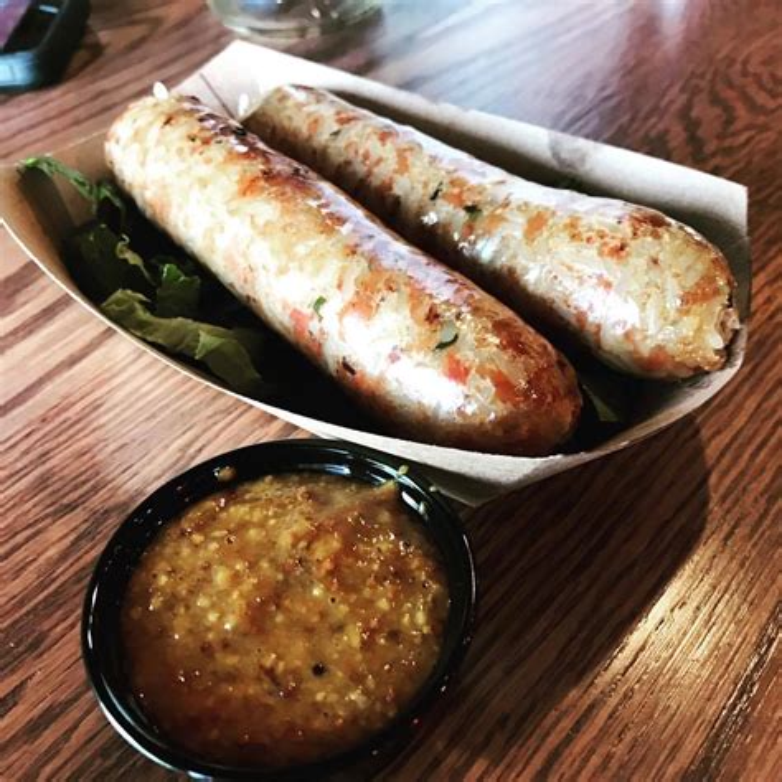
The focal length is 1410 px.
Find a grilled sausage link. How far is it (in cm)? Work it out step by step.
Location: (527, 236)
Endpoints: (259, 108), (728, 339)
Apparent span = √((728 − 259)² + (339 − 108)²) = 523 px
Actual span ≈ 12.0 cm
Depth = focal length × actual span / apparent span = 1410 × 12.0 / 523 = 32.4 cm
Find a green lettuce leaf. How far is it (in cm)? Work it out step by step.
Location: (193, 340)
Endpoints: (106, 301), (268, 386)
Apparent span = √((268 − 106)² + (386 − 301)²) = 183 px
Actual span ≈ 4.4 cm
Depth = focal length × actual span / apparent span = 1410 × 4.4 / 183 = 33.9 cm
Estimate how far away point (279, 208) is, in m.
0.333
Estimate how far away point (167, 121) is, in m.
0.372
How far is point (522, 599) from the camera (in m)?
0.290
